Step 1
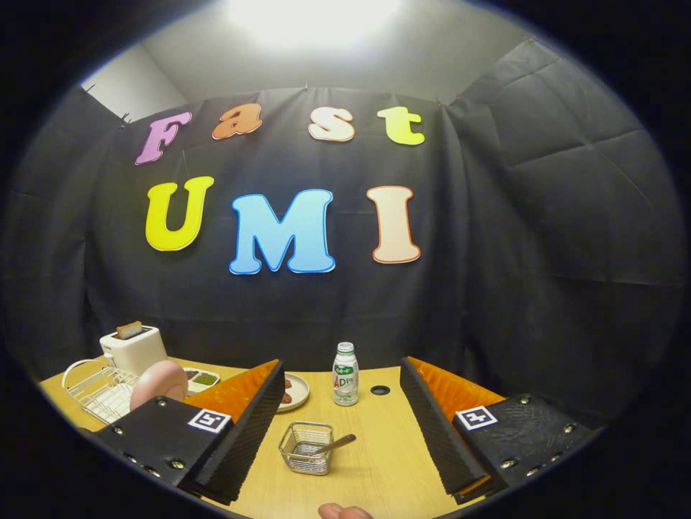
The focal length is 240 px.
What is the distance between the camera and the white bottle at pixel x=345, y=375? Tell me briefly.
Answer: Somewhere near 457 millimetres.
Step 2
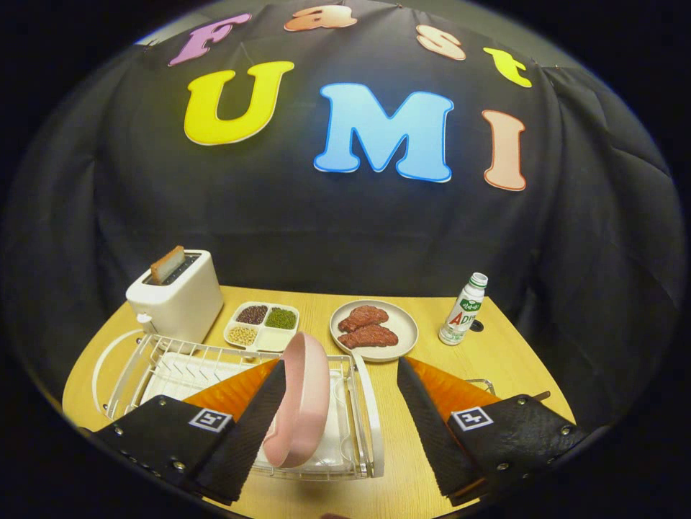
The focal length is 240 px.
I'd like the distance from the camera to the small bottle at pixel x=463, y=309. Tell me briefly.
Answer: Approximately 433 millimetres.
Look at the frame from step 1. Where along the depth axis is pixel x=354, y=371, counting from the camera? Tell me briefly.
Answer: It's 464 millimetres away.
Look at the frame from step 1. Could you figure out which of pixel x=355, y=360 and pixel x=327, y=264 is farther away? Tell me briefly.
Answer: Pixel x=327, y=264 is more distant.
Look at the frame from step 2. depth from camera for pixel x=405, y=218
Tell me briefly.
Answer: The camera is 597 millimetres from pixel x=405, y=218.
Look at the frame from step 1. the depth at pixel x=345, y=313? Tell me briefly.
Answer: I'd say 720 millimetres.
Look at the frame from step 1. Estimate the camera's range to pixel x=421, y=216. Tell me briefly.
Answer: I'd estimate 771 millimetres.
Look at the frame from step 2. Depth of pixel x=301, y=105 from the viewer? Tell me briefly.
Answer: I'd estimate 457 millimetres.
